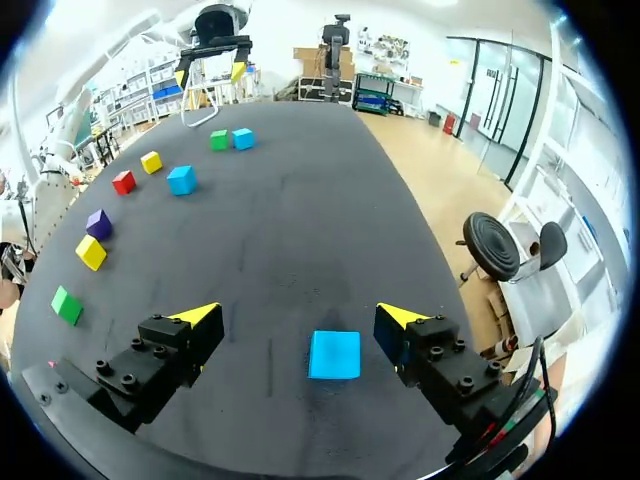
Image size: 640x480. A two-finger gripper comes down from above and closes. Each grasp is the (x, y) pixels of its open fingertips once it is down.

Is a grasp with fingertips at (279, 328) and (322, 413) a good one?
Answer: No

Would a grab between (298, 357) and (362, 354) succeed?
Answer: Yes

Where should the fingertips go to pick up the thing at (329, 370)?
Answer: [[294, 356], [366, 360]]

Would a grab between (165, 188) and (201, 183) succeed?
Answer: Yes

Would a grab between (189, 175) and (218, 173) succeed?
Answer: No

